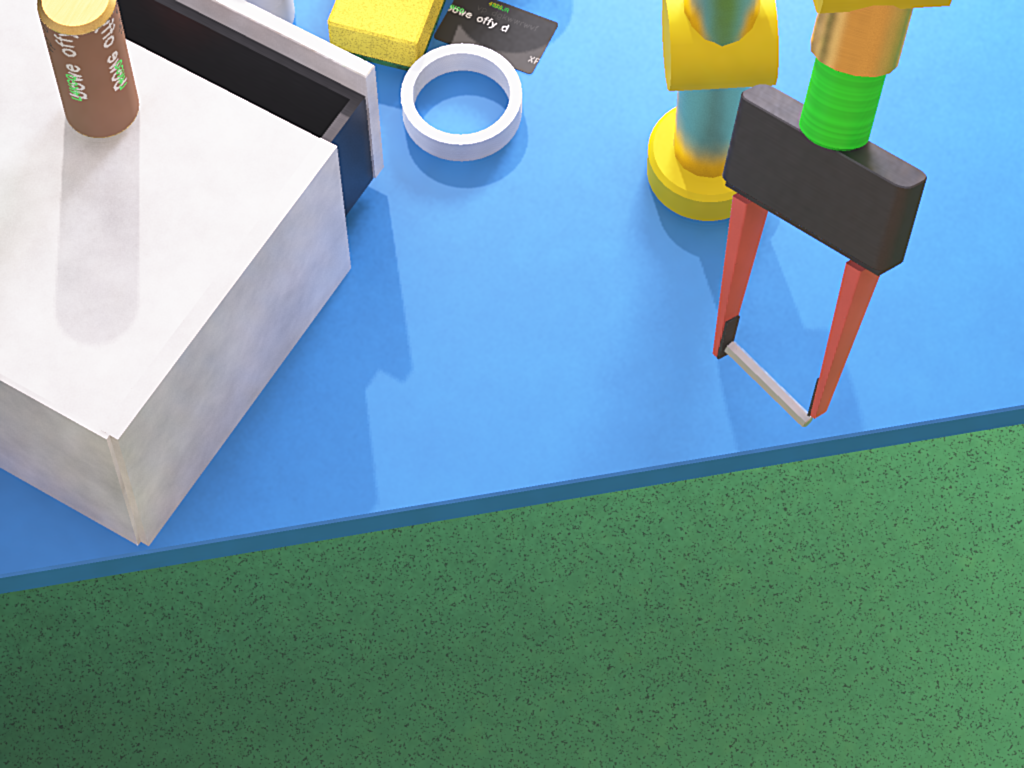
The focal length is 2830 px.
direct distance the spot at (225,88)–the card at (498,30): 0.2 m
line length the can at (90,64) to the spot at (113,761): 1.2 m
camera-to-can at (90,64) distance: 1.9 m
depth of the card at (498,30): 2.2 m
